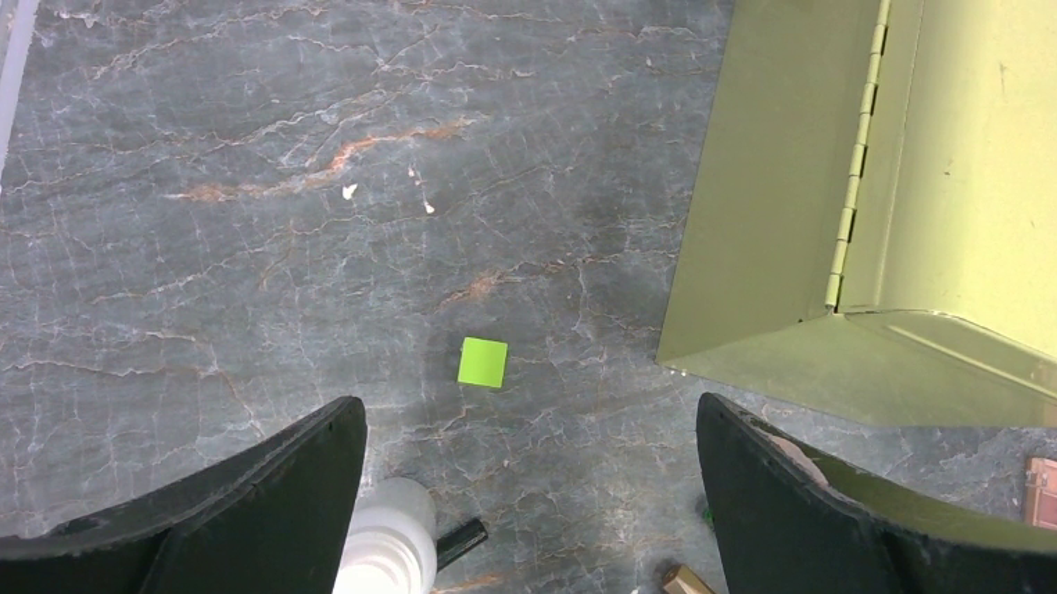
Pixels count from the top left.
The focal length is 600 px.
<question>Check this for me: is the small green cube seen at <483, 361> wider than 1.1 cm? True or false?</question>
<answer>true</answer>
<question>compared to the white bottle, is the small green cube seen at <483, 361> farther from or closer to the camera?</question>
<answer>farther</answer>
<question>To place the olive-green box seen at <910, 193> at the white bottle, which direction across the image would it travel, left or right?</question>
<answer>left</answer>
